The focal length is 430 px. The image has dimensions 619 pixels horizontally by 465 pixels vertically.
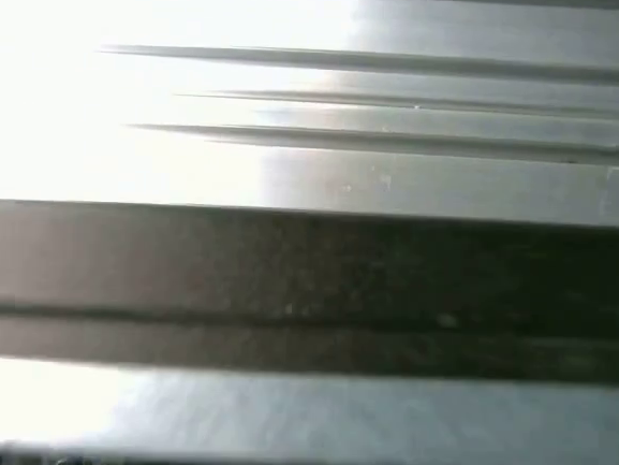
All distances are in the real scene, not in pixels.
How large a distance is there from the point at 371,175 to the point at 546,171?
8.4 cm

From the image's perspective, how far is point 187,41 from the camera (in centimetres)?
20.8

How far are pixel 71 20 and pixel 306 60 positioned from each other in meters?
0.119

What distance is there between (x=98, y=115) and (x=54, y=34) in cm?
4.7

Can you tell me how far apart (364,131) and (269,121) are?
0.152ft

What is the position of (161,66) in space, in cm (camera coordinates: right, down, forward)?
(-7.3, -8.2, 20.8)

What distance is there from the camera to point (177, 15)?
0.683ft

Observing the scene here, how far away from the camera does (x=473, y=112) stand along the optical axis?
0.683ft

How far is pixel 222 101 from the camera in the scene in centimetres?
20.8

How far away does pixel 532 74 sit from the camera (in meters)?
0.209

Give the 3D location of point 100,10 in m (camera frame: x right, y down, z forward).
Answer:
(-0.104, -0.111, 0.208)

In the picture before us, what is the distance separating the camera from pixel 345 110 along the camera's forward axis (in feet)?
0.682

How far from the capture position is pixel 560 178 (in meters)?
0.203

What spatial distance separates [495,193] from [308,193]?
0.089 metres

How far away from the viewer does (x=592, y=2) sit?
21.1 centimetres

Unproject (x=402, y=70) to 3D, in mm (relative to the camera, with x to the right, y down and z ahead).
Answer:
(46, -80, 210)

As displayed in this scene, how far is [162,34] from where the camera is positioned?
0.682 ft

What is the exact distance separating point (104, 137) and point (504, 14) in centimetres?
20.7
